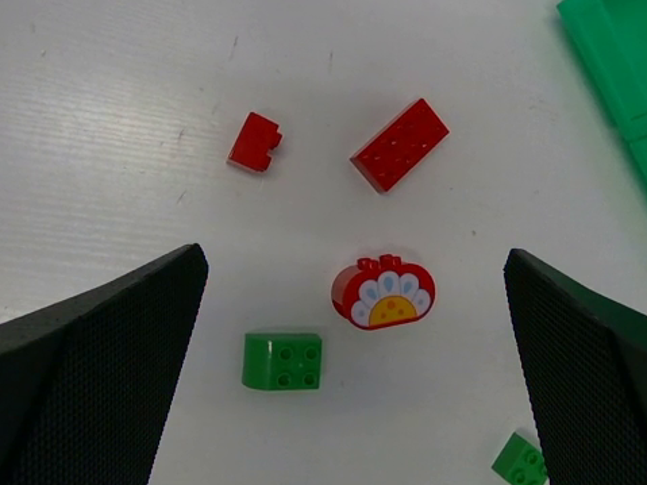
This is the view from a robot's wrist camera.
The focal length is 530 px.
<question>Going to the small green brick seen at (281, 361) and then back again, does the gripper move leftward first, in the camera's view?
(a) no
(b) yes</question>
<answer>b</answer>
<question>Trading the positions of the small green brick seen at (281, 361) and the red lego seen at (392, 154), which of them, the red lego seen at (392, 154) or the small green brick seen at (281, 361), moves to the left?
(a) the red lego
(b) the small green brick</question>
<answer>a</answer>
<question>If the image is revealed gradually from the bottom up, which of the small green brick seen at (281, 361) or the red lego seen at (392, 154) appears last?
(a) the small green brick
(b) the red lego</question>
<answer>b</answer>
